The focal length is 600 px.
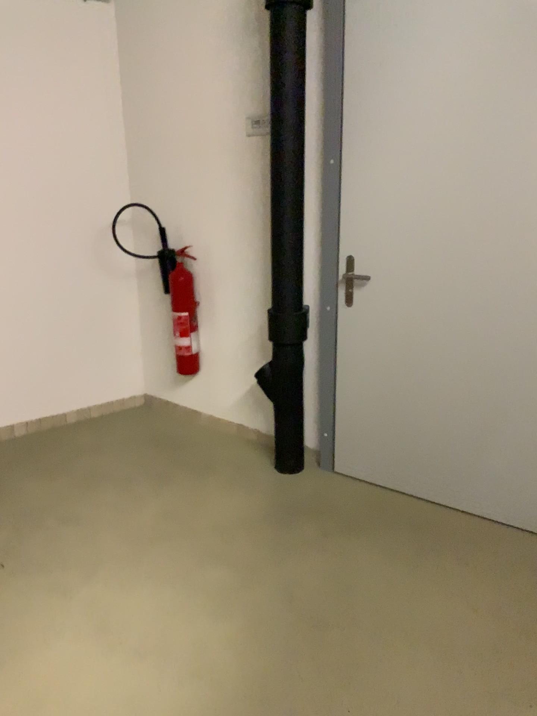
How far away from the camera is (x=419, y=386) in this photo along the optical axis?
2.62 m

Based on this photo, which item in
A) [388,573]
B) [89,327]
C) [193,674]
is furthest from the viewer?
[89,327]

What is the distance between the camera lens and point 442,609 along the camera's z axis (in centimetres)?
208

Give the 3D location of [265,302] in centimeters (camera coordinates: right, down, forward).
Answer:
(-1, -25, 310)

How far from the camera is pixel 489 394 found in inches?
96.3

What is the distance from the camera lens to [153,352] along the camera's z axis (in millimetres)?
3797

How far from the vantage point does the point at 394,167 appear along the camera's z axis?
2.45 meters

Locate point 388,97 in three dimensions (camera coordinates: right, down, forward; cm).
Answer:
(48, -101, 239)

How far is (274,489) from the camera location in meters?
2.87

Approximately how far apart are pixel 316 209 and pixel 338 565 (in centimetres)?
155

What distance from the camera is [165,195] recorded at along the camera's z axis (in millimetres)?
3408

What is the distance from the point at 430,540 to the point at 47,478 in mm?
1854

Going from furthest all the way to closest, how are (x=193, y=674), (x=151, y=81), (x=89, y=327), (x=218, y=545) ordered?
(x=89, y=327) > (x=151, y=81) > (x=218, y=545) > (x=193, y=674)

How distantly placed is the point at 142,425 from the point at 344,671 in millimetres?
2091

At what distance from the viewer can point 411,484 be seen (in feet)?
9.07

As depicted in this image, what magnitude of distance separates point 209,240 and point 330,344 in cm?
90

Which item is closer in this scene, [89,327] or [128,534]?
[128,534]

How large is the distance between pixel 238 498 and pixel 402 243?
1.37 metres

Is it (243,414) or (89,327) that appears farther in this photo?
(89,327)

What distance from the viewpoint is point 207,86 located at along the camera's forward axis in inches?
119

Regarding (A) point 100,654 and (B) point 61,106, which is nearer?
(A) point 100,654

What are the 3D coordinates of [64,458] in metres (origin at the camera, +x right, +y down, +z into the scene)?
(-1.08, 0.58, 3.20)

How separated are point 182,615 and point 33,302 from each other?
6.72ft
